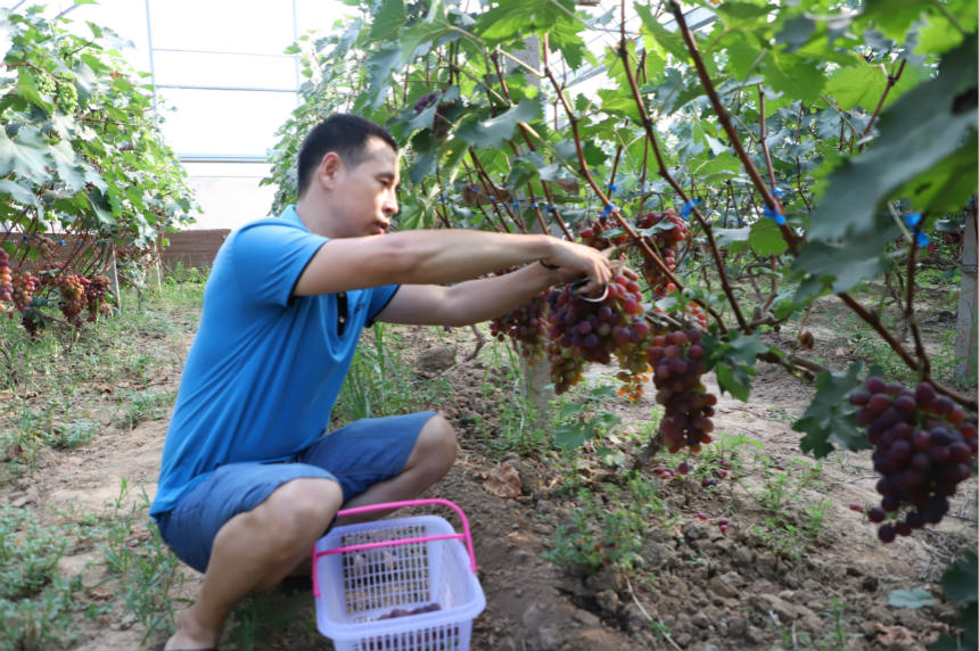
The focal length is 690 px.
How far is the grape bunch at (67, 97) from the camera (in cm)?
379.9
